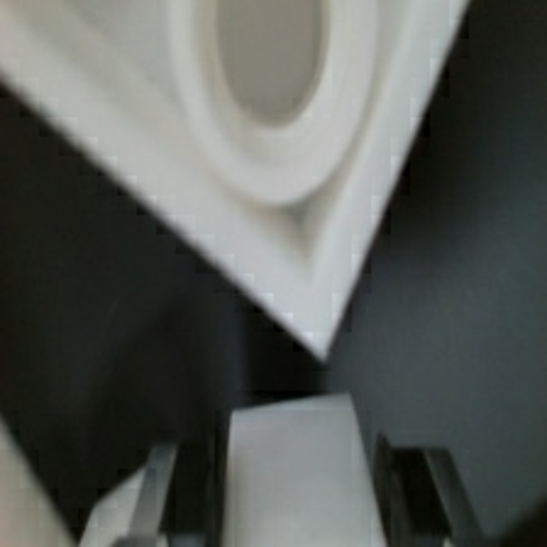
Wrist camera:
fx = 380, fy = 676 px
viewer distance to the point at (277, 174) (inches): 3.4
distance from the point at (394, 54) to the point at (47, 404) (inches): 4.7
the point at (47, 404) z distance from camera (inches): 5.0
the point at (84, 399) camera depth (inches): 5.0
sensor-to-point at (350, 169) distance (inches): 3.4
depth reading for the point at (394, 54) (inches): 3.2
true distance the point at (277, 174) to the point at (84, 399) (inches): 3.2
